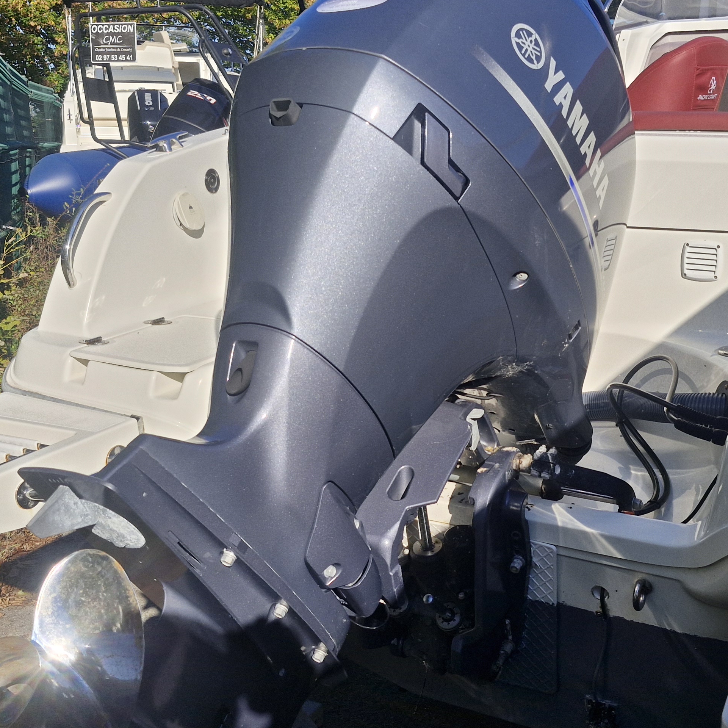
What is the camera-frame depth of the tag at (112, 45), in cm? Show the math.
Edges: (89, 42), (136, 42)
Actual size across the line of sight ~ 36.1 cm
Size in the image = 136 - 89 = 47 px
Focal length ~ 1010 px
Depth = focal length * actual size / size in the image = 1010 * 36.1 / 47 = 775.8 cm
